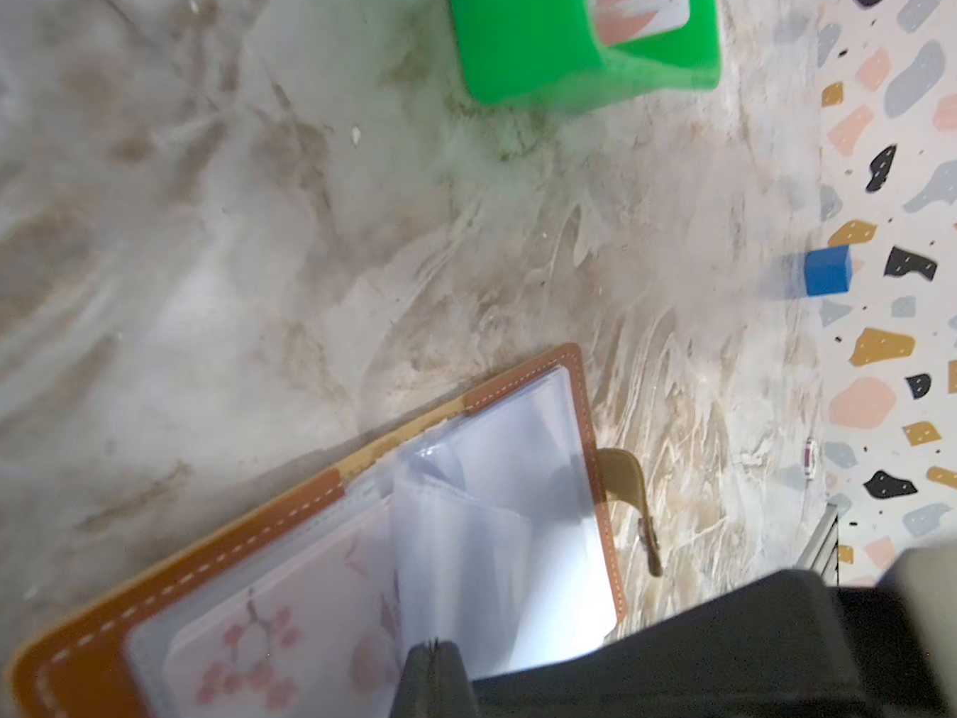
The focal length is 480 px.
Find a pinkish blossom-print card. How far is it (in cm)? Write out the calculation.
Location: (267, 663)
Opposite edges: (129, 660), (397, 649)
Span in pixels = sqrt((397 - 129)^2 + (660 - 649)^2) = 268 px
Physical span: about 5.6 cm
Depth = focal length * physical span / span in pixels = 480 * 5.6 / 268 = 10.0 cm
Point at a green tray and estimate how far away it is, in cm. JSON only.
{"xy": [533, 54], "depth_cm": 11.6}
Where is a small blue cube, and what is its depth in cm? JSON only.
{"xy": [826, 262], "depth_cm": 43.3}
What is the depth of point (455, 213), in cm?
13.4
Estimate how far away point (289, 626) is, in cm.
9.8
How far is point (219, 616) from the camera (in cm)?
8.9
